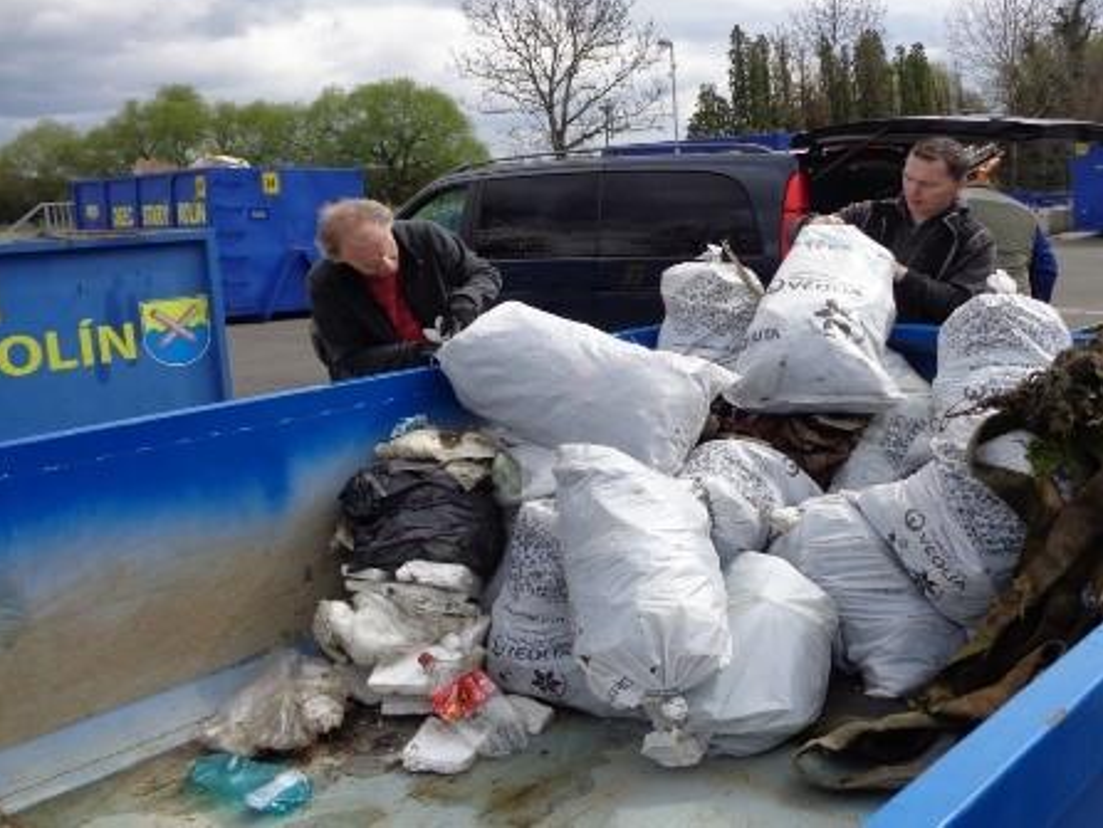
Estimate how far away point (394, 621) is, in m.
2.436
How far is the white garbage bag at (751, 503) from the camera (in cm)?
266.0
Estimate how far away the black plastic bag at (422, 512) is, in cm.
259.6
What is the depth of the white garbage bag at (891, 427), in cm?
295.7
